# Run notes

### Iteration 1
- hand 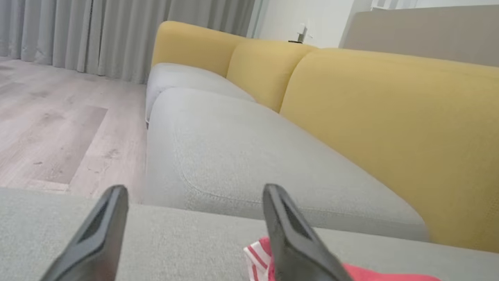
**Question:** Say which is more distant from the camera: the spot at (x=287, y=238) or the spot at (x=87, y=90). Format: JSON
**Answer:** {"value": "spot at (x=87, y=90)"}

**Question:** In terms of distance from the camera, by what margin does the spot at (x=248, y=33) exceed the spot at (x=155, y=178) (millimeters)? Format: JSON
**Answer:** {"value_mm": 2900}

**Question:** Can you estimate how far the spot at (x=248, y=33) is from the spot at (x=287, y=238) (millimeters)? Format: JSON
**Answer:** {"value_mm": 3789}


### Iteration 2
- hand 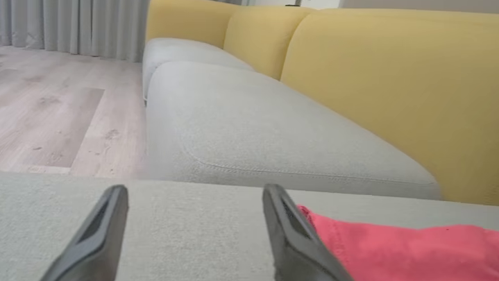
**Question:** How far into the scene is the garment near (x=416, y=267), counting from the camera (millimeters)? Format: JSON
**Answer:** {"value_mm": 249}

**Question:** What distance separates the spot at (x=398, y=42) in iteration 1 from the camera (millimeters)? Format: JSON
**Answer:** {"value_mm": 1536}

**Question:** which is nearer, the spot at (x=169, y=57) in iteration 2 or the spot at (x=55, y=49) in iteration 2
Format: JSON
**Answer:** {"value": "spot at (x=169, y=57) in iteration 2"}

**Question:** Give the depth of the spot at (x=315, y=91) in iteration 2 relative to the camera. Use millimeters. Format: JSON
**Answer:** {"value_mm": 1368}

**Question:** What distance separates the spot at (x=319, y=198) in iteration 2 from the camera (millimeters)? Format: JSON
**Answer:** {"value_mm": 437}

